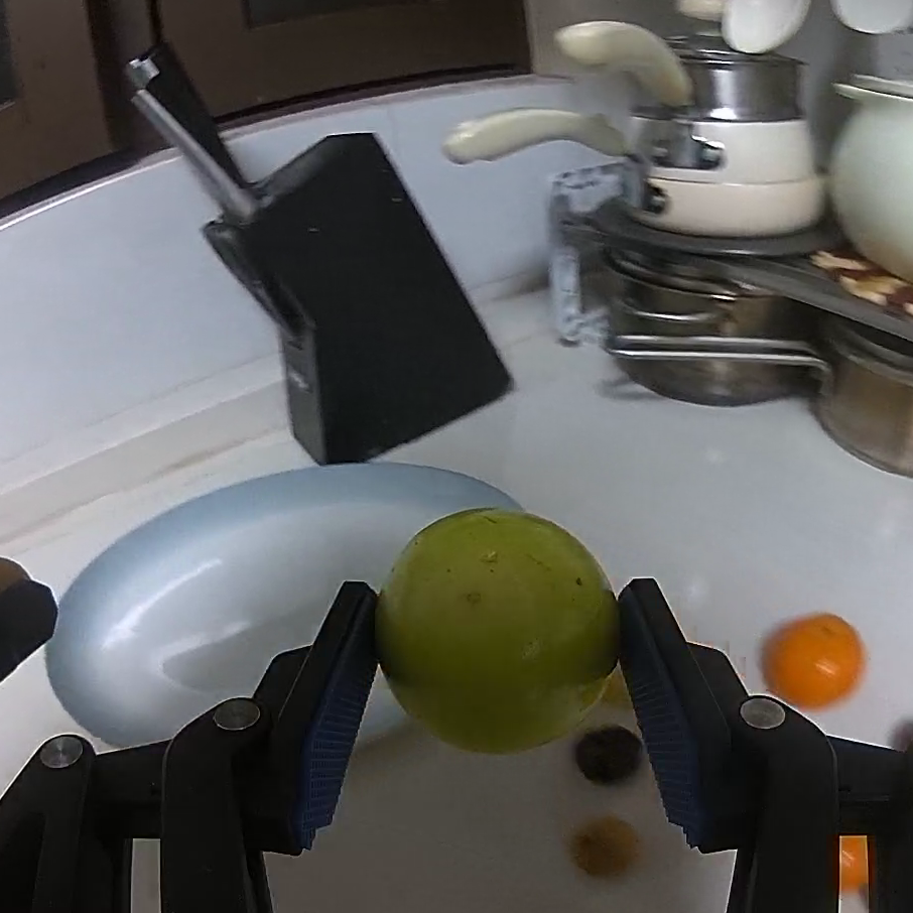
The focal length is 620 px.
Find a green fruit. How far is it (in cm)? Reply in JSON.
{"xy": [496, 613], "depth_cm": 9.8}
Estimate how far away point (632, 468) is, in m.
0.425
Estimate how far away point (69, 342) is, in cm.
40.9
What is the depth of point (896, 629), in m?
0.274
